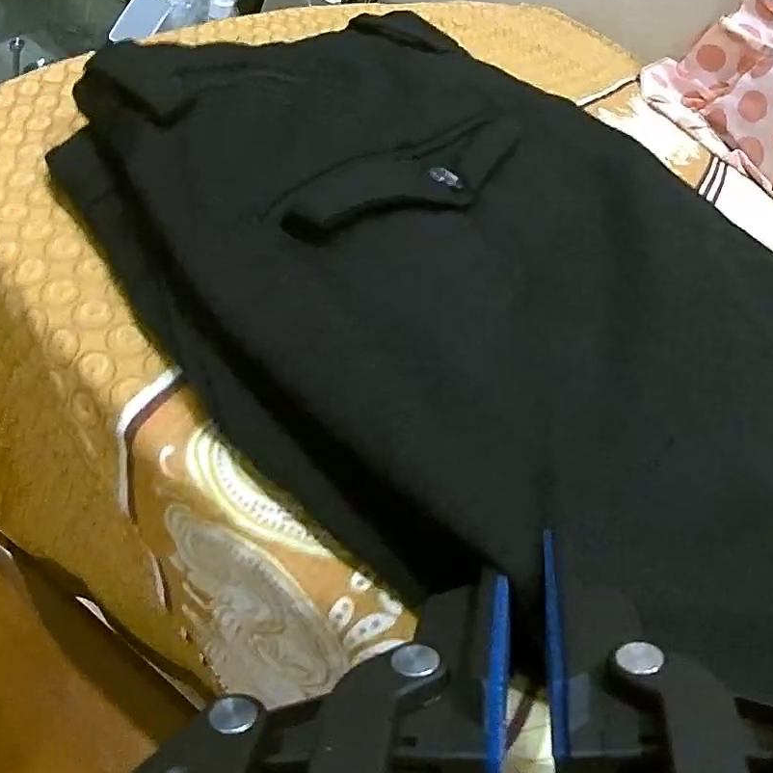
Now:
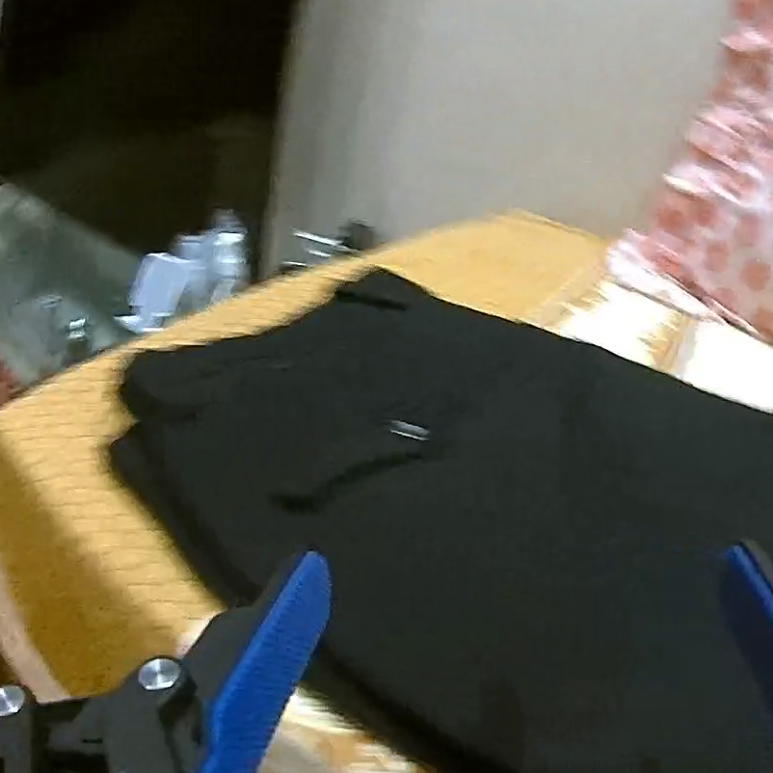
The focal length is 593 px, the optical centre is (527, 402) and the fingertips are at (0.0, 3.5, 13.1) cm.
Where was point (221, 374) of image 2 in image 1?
[208, 76]
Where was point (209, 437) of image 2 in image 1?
[188, 144]
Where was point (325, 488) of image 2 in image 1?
[333, 219]
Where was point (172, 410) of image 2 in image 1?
[142, 109]
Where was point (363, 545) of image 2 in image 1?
[368, 291]
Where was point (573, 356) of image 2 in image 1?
[615, 146]
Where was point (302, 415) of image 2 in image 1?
[310, 131]
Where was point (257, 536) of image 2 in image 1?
[241, 268]
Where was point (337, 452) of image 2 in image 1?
[354, 178]
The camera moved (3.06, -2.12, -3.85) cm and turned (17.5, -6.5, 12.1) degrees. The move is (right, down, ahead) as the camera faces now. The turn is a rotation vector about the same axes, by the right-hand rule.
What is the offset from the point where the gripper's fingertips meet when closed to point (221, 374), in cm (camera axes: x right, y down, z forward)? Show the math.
Match in image 1: (208, 76)
Lens distortion: too large to triangulate
Estimated depth ≈ 22.7 cm
Right of the camera ≈ -13.0 cm
Down from the camera ≈ -1.2 cm
Offset = (right, down, depth) - fingertips = (-13.0, -1.2, 22.7) - (0.0, 3.5, 13.1) = (-13.0, -4.7, 9.6) cm
Between the fingers? no
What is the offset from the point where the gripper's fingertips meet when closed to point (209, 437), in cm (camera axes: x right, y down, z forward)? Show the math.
Match in image 1: (188, 144)
Lens distortion: too large to triangulate
Estimated depth ≈ 19.6 cm
Right of the camera ≈ -11.7 cm
Down from the camera ≈ 1.3 cm
Offset = (right, down, depth) - fingertips = (-11.7, 1.3, 19.6) - (0.0, 3.5, 13.1) = (-11.7, -2.2, 6.5) cm
Between the fingers? no
